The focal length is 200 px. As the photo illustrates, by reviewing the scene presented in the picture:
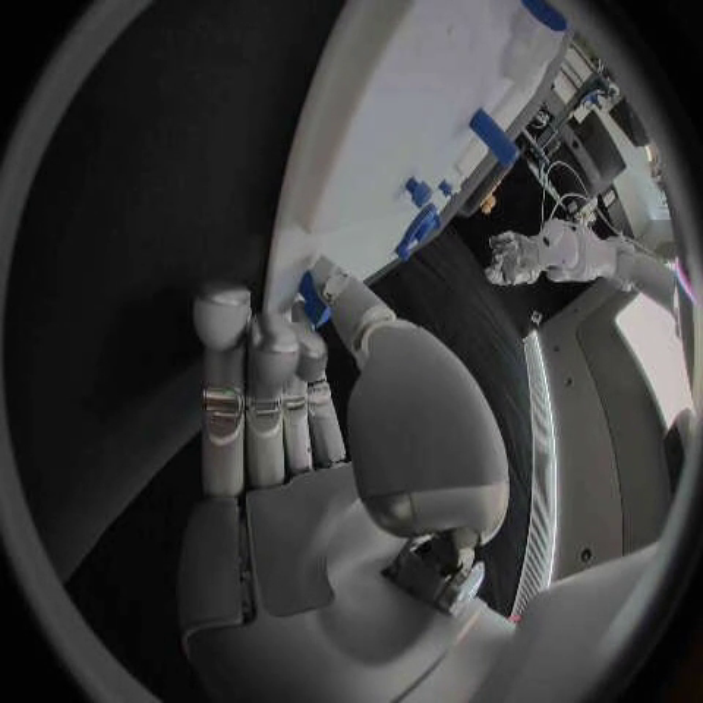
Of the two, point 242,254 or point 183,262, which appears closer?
point 183,262

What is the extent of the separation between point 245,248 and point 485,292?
94.87 inches

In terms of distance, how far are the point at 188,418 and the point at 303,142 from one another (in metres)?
0.191

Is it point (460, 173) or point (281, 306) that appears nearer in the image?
point (281, 306)

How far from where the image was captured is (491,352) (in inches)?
56.62

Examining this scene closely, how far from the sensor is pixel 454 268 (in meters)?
1.613

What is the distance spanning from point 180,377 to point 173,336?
0.125 ft

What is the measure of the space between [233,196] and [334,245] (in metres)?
0.082

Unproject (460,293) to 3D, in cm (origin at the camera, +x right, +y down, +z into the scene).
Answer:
(98.6, -38.9, 149.7)

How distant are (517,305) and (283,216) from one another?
10.592 feet

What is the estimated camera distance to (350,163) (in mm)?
62

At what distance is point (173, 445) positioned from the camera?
0.471ft

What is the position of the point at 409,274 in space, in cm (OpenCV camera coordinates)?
(42.1, -39.8, 122.2)

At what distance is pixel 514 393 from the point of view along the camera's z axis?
146.2 centimetres

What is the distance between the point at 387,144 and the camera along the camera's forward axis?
6.6 centimetres

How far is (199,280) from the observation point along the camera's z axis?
7.1cm

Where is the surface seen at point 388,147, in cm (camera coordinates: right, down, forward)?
(1.9, -7.2, 6.8)

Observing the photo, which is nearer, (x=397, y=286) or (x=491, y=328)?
(x=397, y=286)

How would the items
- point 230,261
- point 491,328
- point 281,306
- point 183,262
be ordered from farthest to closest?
1. point 491,328
2. point 281,306
3. point 230,261
4. point 183,262

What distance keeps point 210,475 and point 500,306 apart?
2.702 m

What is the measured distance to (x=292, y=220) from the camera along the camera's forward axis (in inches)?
3.19

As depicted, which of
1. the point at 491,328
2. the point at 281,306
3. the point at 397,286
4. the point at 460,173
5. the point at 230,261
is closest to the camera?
the point at 230,261

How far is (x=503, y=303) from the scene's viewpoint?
2.021 m
